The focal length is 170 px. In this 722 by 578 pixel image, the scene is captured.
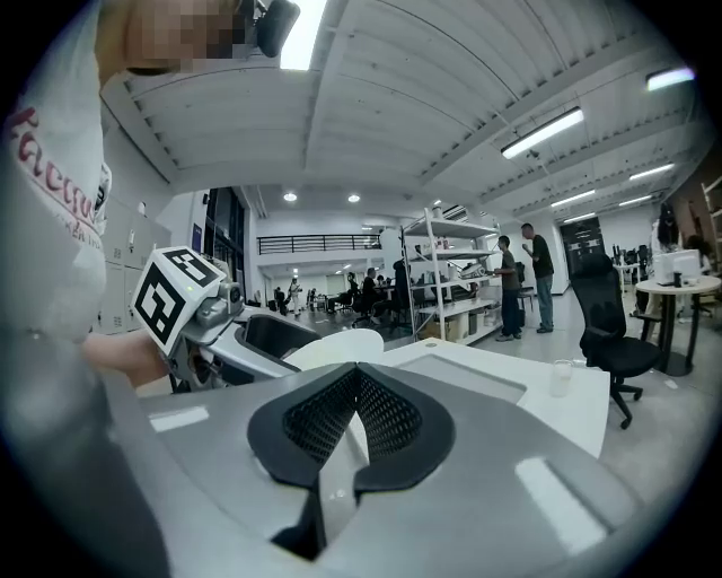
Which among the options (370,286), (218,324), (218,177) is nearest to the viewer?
(218,324)

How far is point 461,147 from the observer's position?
1475mm

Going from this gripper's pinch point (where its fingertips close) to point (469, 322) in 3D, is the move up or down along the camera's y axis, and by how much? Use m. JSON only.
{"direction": "down", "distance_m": 0.408}

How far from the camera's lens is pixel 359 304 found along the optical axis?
3120mm

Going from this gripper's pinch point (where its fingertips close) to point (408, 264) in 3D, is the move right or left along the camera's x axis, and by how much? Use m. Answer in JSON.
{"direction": "right", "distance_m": 0.600}

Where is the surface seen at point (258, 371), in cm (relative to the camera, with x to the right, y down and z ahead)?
(-7.8, 6.5, 10.8)

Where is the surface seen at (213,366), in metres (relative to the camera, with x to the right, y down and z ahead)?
(-0.117, 0.064, 0.101)

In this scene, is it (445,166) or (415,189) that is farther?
(415,189)

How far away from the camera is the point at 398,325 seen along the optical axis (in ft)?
7.783

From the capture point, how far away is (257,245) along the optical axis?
510.1cm

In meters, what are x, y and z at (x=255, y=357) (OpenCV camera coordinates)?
(-0.084, 0.056, 0.115)

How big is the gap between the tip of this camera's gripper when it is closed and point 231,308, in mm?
130

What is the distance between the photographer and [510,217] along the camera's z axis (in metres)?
3.399

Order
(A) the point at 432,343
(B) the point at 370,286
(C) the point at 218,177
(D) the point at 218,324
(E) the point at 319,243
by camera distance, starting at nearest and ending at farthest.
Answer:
(D) the point at 218,324
(A) the point at 432,343
(C) the point at 218,177
(B) the point at 370,286
(E) the point at 319,243

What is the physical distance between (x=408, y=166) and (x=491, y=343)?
8.496 feet

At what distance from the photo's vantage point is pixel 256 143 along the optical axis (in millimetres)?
1231

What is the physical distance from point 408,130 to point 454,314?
198.2cm

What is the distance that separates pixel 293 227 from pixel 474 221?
5114mm

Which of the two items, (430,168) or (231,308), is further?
(430,168)

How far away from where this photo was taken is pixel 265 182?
155.1 cm

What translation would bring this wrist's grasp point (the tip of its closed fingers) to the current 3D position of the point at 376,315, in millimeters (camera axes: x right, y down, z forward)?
(237, 473, 2797)

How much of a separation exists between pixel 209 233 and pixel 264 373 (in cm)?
401.2

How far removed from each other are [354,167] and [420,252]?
133.2 centimetres

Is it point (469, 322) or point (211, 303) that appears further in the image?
point (469, 322)

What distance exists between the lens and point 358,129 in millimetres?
1327

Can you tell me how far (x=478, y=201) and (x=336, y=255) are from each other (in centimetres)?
418.8

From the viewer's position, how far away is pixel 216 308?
0.120 meters
